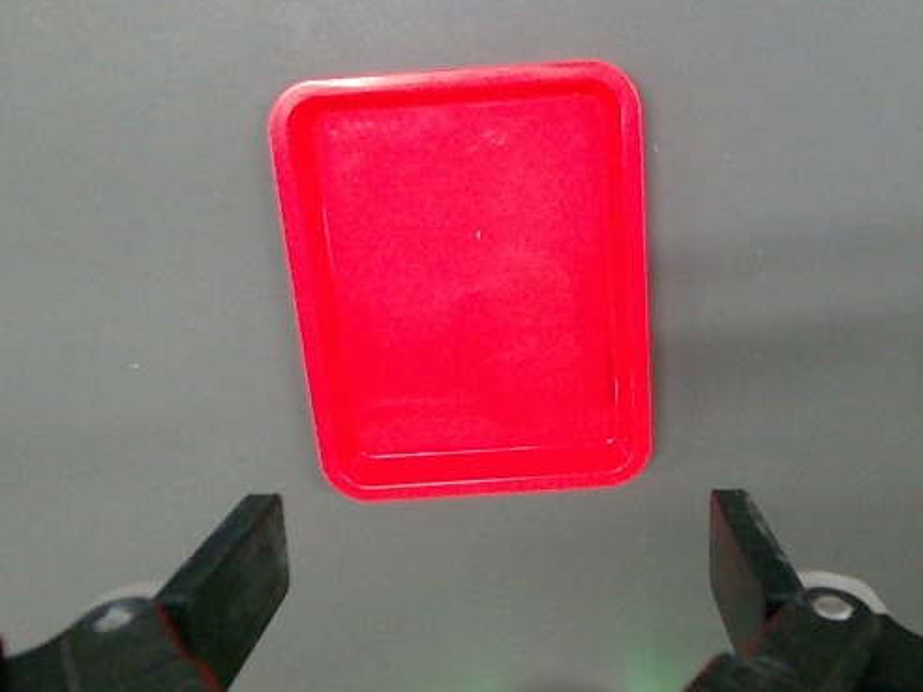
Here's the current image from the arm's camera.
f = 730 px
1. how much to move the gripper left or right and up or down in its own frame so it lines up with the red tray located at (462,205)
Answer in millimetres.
Left: 54 millimetres, up: 73 millimetres.
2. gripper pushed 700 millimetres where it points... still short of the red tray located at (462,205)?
No.
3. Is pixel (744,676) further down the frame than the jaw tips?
Yes.
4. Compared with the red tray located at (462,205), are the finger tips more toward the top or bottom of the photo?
Bottom.
